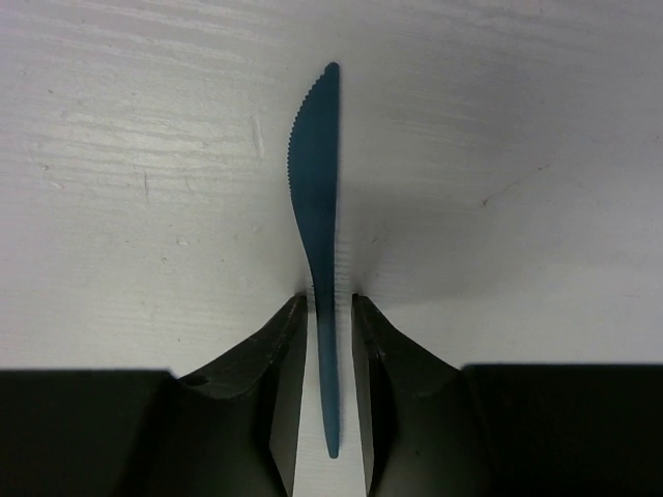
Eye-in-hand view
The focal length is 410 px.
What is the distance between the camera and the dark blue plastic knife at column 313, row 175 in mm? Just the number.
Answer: 118
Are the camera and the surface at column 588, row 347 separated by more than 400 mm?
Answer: no
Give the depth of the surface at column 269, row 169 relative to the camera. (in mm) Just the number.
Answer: 116
